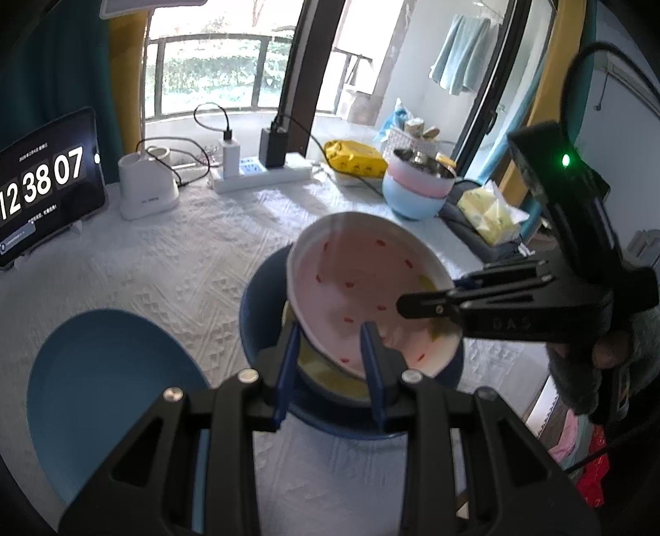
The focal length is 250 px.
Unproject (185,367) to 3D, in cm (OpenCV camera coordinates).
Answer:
(-10.2, 7.3, 15.1)

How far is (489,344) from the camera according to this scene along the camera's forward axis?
0.269m

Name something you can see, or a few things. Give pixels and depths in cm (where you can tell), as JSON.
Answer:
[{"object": "dark blue plate", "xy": [263, 305], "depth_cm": 16.3}, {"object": "yellow plate", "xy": [330, 378], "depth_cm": 12.9}, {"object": "light blue plate", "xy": [111, 396]}]

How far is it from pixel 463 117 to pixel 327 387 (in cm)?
211.5

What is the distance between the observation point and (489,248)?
0.387 metres

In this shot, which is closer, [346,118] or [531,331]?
[531,331]

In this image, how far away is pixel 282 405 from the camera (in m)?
0.075

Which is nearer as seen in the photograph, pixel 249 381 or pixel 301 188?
pixel 249 381

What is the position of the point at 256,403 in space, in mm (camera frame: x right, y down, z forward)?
(-24, 45, 72)

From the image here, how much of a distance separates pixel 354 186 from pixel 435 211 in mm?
163

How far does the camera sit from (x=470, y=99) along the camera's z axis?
128.4cm

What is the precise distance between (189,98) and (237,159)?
167.9cm

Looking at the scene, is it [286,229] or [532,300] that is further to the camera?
[286,229]

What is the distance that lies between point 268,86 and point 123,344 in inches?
79.71

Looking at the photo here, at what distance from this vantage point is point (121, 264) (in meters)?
0.230

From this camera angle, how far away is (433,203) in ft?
1.236

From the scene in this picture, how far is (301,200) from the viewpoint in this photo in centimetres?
40.0

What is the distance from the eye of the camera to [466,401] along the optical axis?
0.068 m
